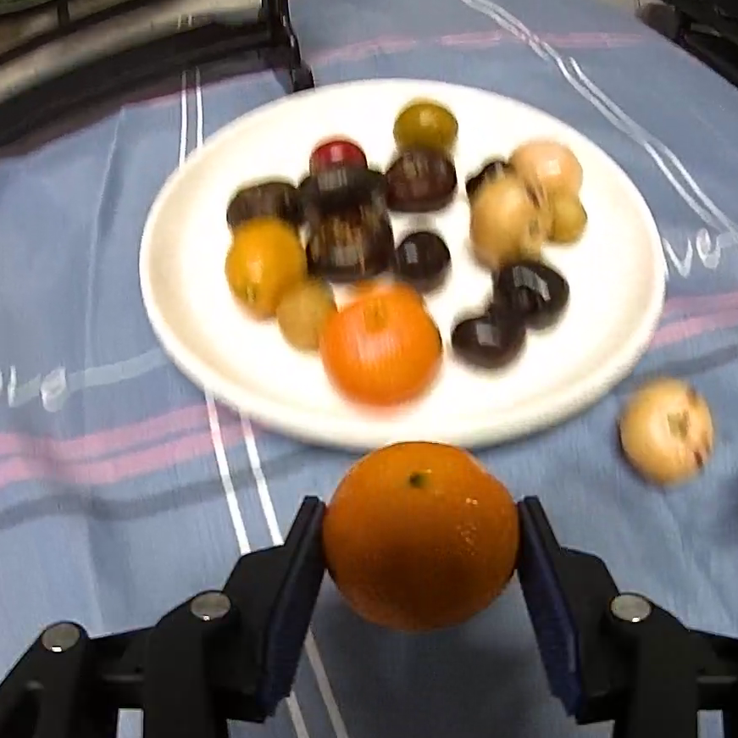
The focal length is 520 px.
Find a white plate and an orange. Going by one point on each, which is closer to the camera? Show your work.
White plate: at (265, 133), depth ≈ 28.3 cm
Orange: at (420, 527), depth ≈ 9.9 cm
Compare the depths: 9.9 < 28.3
Answer: orange
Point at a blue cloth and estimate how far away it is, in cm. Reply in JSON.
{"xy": [6, 463], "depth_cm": 17.9}
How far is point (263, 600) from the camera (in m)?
0.08
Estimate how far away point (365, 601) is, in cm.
9.9
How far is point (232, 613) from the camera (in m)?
0.07
